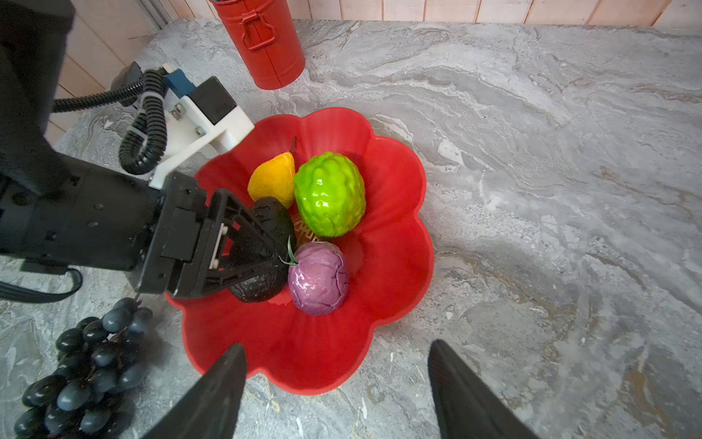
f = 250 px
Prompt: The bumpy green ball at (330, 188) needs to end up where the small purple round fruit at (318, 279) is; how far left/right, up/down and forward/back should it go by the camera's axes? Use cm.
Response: left 0.9 cm / down 6.8 cm / back 1.1 cm

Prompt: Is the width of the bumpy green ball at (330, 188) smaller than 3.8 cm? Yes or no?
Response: no

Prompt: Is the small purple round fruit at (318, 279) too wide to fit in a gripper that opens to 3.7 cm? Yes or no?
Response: yes

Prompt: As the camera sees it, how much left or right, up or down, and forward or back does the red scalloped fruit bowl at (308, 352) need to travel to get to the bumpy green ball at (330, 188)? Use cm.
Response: right 1.7 cm / up 12.2 cm / forward 0.8 cm

